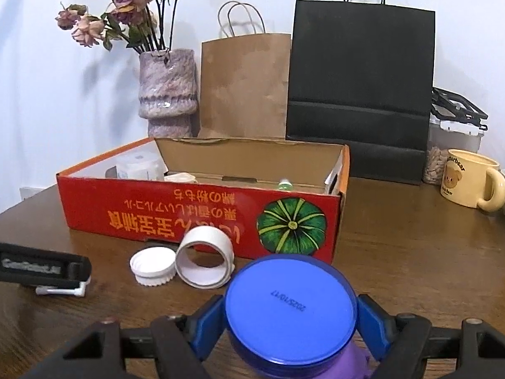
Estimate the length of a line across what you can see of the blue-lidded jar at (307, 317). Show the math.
True span ≈ 5.7 cm
Edges: (226, 317), (356, 317)
Span in pixels = 356 − 226 = 130 px
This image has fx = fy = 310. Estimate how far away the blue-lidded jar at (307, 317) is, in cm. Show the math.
Distance from the camera = focal length × true span ÷ span in pixels = 310 × 5.7 ÷ 130 = 13.6 cm
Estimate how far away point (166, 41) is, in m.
0.62
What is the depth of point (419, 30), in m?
0.43
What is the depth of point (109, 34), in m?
0.49
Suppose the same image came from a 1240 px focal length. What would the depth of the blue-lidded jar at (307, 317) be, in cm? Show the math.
Distance from the camera = focal length × true span ÷ span in pixels = 1240 × 5.7 ÷ 130 = 54.4 cm
